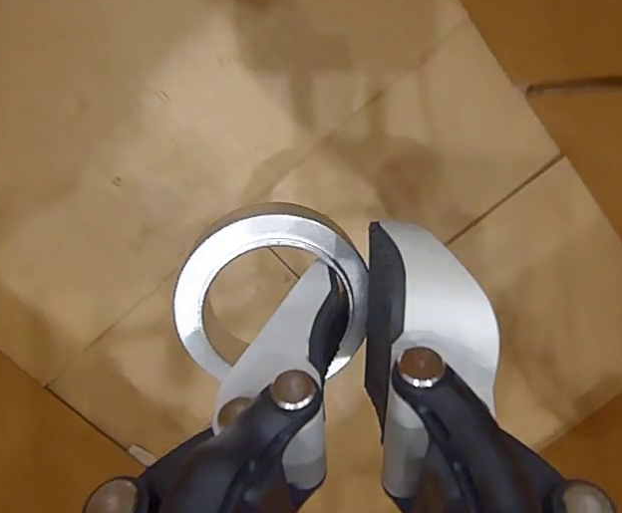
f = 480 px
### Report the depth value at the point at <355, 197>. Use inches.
About 7.3 inches from the camera.

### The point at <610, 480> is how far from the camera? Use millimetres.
191 millimetres, roughly.

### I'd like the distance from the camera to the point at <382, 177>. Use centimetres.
Its depth is about 18.2 centimetres.

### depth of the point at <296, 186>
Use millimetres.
185 millimetres, roughly.

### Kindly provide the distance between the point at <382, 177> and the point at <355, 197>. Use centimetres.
1.3 centimetres or so.

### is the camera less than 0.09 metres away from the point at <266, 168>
No

